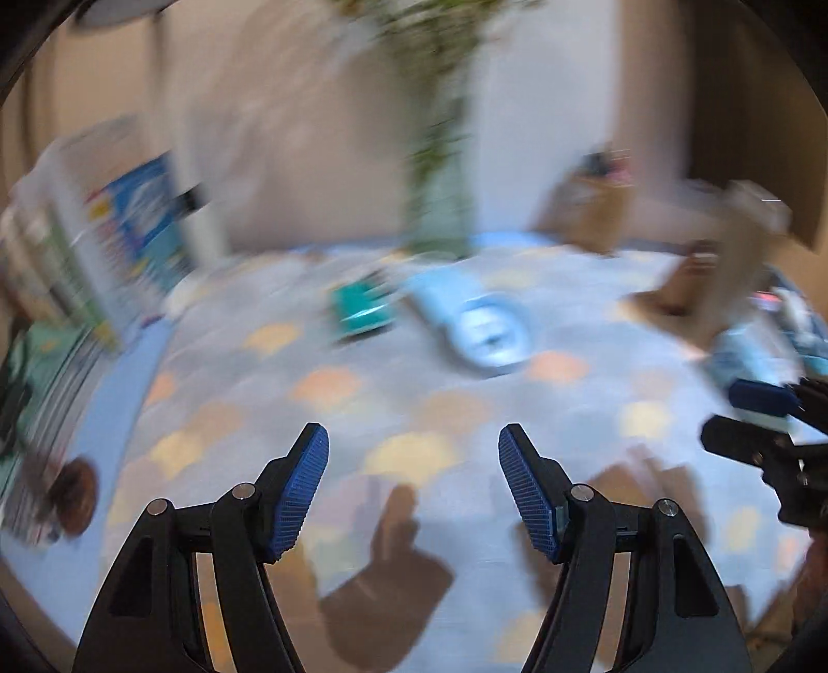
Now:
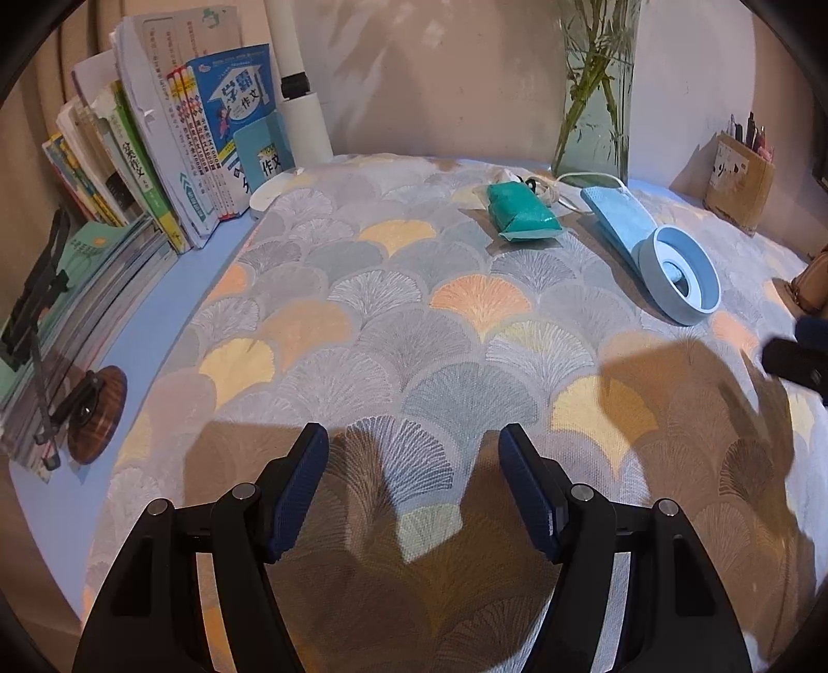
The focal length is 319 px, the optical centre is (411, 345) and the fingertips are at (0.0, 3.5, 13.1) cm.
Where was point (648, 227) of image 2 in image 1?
[462, 301]
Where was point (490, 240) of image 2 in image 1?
[337, 336]
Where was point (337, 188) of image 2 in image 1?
[230, 297]
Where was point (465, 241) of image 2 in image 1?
[319, 339]
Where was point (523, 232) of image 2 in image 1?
[358, 328]
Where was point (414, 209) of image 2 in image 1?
[284, 313]
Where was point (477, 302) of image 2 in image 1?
[324, 390]
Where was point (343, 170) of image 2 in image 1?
[235, 277]
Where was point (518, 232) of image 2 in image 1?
[354, 329]
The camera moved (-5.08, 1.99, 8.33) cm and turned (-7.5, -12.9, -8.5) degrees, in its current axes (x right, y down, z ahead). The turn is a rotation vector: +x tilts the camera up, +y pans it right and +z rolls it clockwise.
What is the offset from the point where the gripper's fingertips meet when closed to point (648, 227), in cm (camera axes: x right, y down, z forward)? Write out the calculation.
In image 1: (462, 301)
Lens distortion: too large to triangulate
Depth by eye ≈ 16.9 cm
Right of the camera ≈ 16.9 cm
Down from the camera ≈ -8.5 cm
Offset = (right, down, depth) - fingertips = (16.9, -8.5, 16.9) - (0.0, 3.5, 13.1) = (16.9, -12.0, 3.8) cm
Between the fingers? no
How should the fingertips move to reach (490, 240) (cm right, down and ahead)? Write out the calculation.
In image 1: (337, 336)
Lens distortion: too large to triangulate
Depth by eye ≈ 20.6 cm
Right of the camera ≈ 5.4 cm
Down from the camera ≈ -7.2 cm
Offset = (right, down, depth) - fingertips = (5.4, -7.2, 20.6) - (0.0, 3.5, 13.1) = (5.4, -10.7, 7.5) cm
Between the fingers? no
